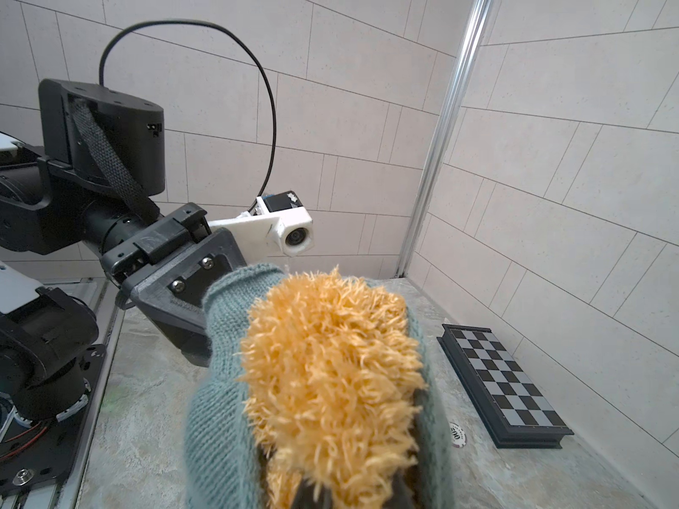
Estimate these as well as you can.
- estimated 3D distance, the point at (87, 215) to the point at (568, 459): 69.8 centimetres.
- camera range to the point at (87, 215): 23.1 centimetres.
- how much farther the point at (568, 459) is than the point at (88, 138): 25.2 centimetres.
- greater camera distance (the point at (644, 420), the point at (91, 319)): The point at (644, 420).
